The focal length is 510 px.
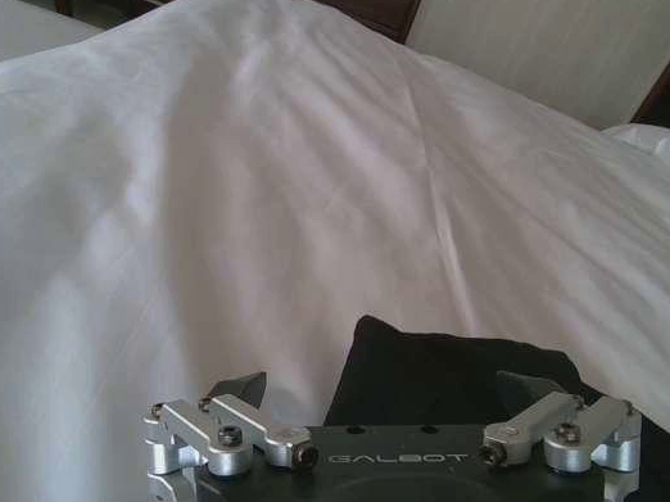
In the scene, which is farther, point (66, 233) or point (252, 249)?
point (252, 249)

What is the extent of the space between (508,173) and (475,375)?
0.393 m

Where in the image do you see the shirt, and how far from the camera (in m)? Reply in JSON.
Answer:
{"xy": [449, 367], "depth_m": 0.238}

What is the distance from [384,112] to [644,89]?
3.192 m

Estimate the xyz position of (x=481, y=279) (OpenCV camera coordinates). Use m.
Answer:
(0.100, 0.019, 0.340)

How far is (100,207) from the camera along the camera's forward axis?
271mm

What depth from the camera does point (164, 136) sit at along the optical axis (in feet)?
1.178

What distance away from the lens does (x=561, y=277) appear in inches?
15.48

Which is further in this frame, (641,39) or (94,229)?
(641,39)

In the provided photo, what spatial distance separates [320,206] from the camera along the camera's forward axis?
0.360 m

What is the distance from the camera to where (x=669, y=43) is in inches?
114.30

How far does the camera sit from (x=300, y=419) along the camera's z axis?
0.206 metres

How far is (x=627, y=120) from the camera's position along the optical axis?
123.32 inches

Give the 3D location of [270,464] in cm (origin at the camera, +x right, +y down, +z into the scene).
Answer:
(-1.7, 5.5, 12.9)

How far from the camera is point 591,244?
1.568ft

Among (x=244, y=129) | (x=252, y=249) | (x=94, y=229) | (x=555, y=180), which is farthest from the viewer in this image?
(x=555, y=180)

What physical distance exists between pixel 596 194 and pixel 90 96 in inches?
22.42

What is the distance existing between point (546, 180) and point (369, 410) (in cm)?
48.2
